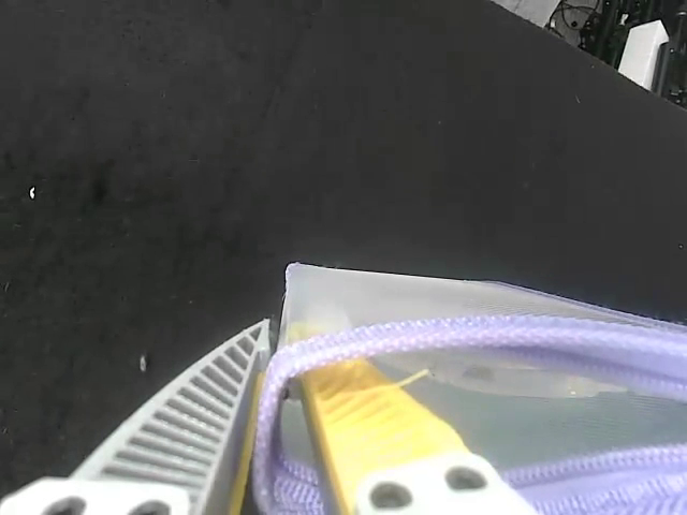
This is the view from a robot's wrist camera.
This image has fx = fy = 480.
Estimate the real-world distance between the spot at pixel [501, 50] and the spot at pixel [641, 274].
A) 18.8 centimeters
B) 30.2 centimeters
A) 18.8 centimeters
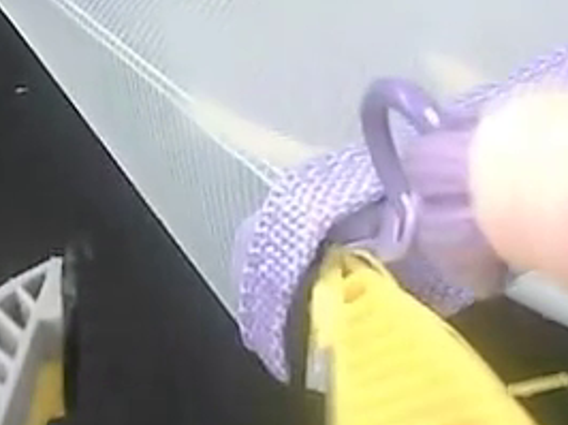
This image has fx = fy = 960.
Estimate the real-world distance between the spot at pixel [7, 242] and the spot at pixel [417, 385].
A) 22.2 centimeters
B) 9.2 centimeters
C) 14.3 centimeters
A) 22.2 centimeters
